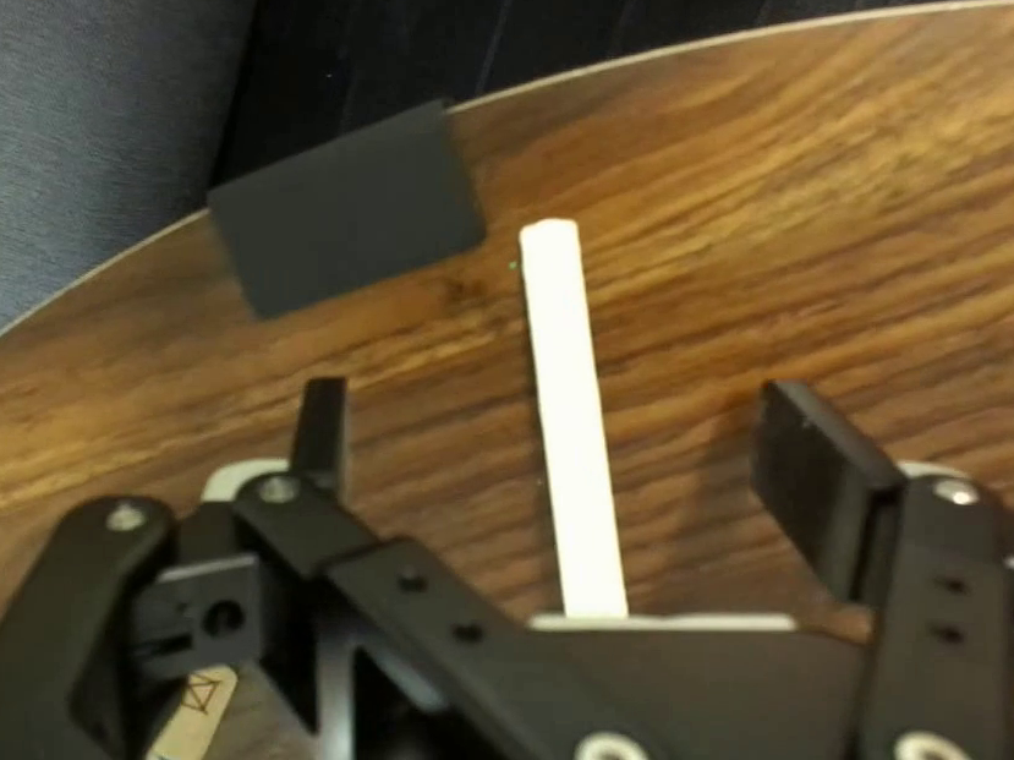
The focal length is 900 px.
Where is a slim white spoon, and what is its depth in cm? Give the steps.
Pixel: (574, 419)
Opposite edges: (540, 424), (602, 416)
Apparent size = √((602 - 540)² + (424 - 416)²) = 63 px
True size ≈ 1.2 cm
Distance = focal length × true size / apparent size = 900 × 1.2 / 63 = 17.1 cm
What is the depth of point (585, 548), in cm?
18.4
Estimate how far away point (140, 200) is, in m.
0.893
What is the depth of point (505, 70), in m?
1.143
